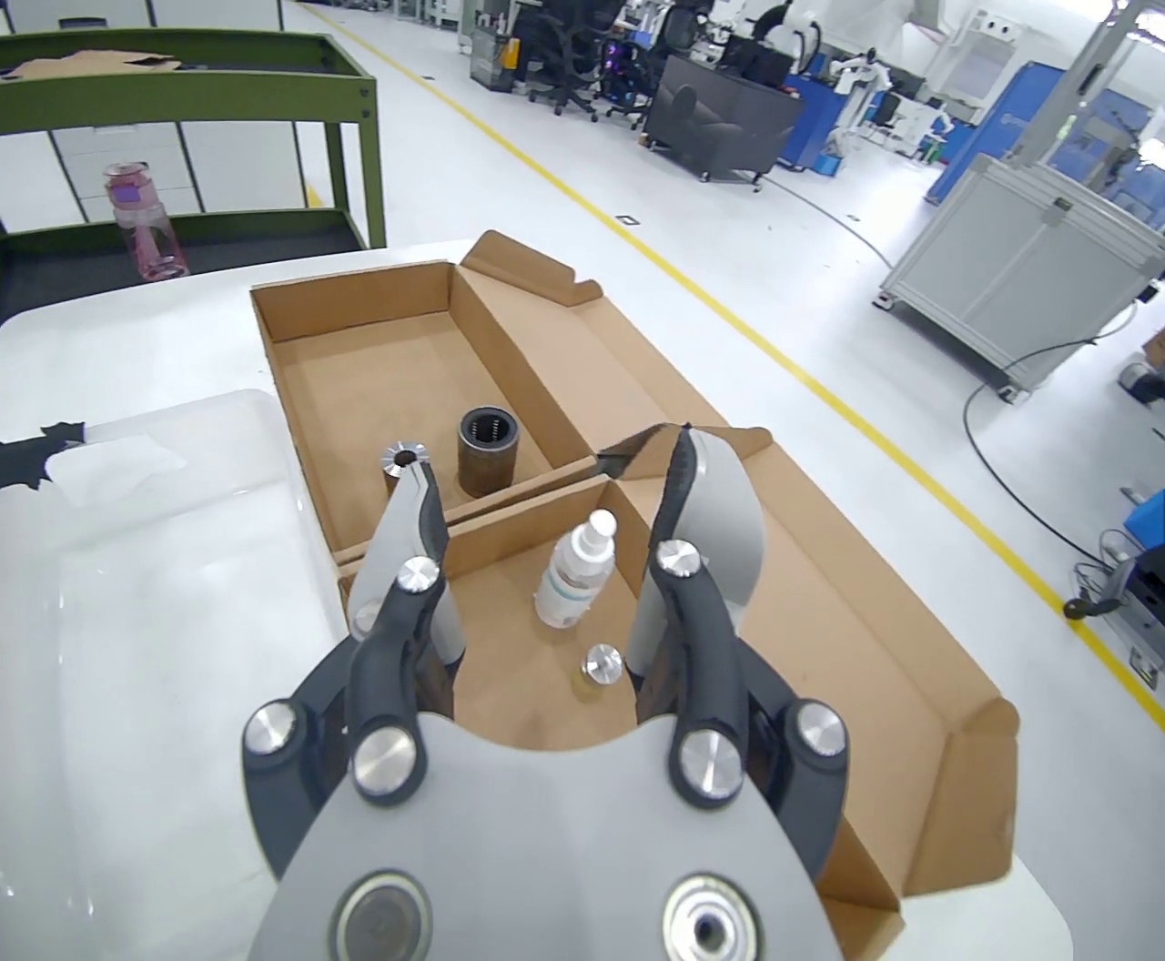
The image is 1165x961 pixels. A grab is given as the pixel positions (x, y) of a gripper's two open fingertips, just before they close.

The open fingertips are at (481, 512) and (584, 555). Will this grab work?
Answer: No

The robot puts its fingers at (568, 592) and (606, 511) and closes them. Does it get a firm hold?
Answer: Yes

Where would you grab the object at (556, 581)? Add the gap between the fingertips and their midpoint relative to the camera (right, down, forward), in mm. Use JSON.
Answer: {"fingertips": [[536, 532], [642, 571]], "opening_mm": 69, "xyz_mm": [11, 55, 267]}

